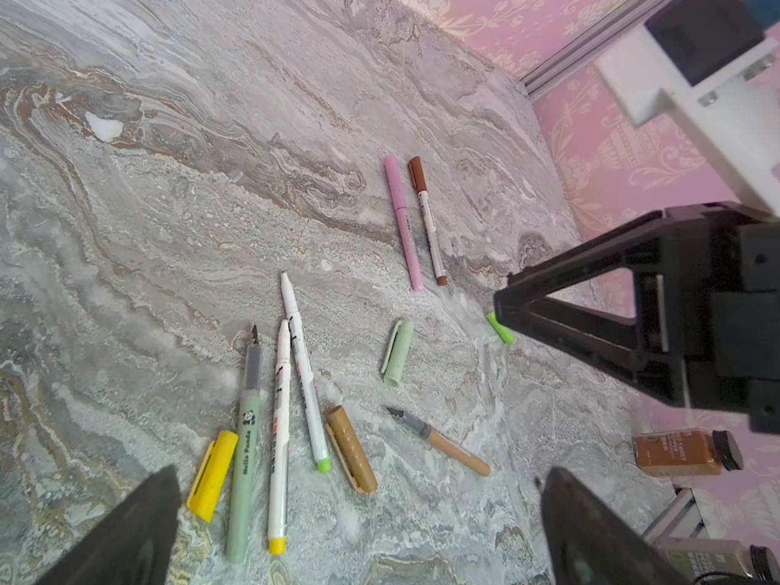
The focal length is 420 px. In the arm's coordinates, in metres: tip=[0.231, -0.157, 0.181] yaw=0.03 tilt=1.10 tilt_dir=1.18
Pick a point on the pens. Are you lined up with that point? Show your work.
Pens: pixel (280, 441)
Going straight down, the gripper lands at: (143, 495)
Error right in the image ≈ 0.070 m
Error up in the image ≈ 0.027 m
Image right, in the arm's axes = (cos(yaw), sin(yaw)) = (cos(0.03), sin(0.03)) = (1.000, 0.030)
Image up, in the arm's axes = (-sin(yaw), cos(yaw)) = (-0.030, 1.000)
Move = error right * image right + error up * image up = 0.070 * (1.000, 0.030) + 0.027 * (-0.030, 1.000) = (0.069, 0.029) m
New position = tip + move = (0.231, -0.157) + (0.069, 0.029) = (0.300, -0.128) m
Distance to move = sqrt(0.069^2 + 0.029^2) = 0.075 m
Lined up (within 0.02 m)? 0.075 >= 0.02, so no
